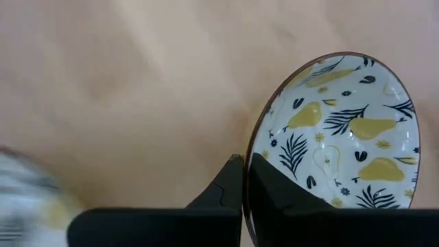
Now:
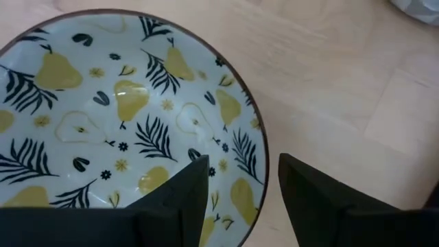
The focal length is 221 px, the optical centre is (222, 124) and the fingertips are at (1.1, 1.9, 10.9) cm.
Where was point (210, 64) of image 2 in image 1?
[409, 146]
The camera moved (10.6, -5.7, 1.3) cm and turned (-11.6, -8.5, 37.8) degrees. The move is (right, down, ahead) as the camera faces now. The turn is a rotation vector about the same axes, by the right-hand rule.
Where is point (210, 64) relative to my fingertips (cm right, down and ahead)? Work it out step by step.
In image 1: (409, 146)
Lens distortion: small
Without the rotation = (409, 146) rotated by (11.6, 8.5, -37.8) degrees = (438, -54)
Parallax in x = 438 − 210 = 228 px
Pixels from centre = 438 − 222 = 216 px
Depth = (focal length × move right − pixels from centre × move ahead) ÷ parallax = (221 × 10.6 − 216 × 1.3) ÷ 228 = (2342.6 − 280.8) ÷ 228 = 2061.8 ÷ 228 = 9.0 cm
Right of the camera = (x − centre x) × depth ÷ focal length = (210 − 222) × 9.0 ÷ 221 = -0.5 cm
Down from the camera = (y − centre y) × depth ÷ focal length = (64 − 124) × 9.0 ÷ 221 = -2.4 cm
From the fingertips = (right, down, depth) − fingertips = (-0.5, -2.4, 9.0) − (1.1, 1.9, 10.9) = (-1.6, -4.3, -1.9) cm
Between the fingers? no
